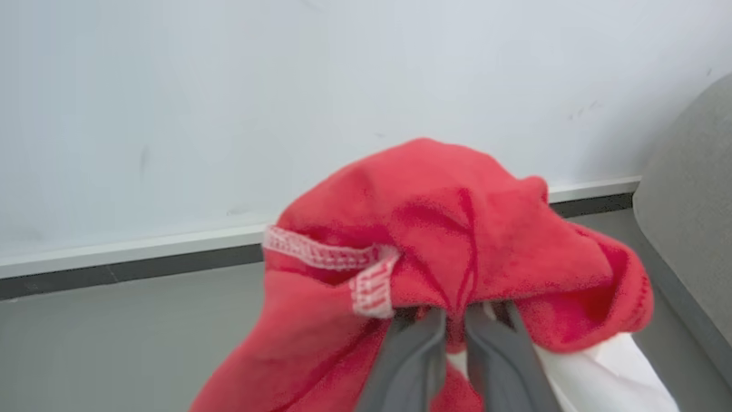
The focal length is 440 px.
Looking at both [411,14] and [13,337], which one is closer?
[411,14]

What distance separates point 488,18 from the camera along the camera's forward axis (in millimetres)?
505

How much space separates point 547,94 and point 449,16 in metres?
0.181

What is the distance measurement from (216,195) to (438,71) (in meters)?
0.330

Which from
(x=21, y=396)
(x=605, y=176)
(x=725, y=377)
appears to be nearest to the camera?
(x=725, y=377)

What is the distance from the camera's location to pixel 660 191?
51.2 centimetres

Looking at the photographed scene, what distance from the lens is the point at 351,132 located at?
58.5 centimetres

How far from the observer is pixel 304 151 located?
1.949 feet

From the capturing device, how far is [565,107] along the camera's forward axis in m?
0.593

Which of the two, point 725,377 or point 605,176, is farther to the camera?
point 605,176

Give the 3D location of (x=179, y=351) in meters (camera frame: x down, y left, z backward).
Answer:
(0.187, 0.235, -0.603)

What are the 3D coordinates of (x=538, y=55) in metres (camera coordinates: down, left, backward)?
(-0.191, -0.217, -0.540)

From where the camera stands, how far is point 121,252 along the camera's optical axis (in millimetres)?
654

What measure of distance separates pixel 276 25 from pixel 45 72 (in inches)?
9.19

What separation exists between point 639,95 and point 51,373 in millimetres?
862

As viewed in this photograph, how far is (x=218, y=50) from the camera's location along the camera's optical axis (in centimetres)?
50.3

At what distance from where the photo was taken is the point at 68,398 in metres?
0.568

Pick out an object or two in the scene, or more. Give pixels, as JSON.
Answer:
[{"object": "fabric", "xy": [445, 244]}]
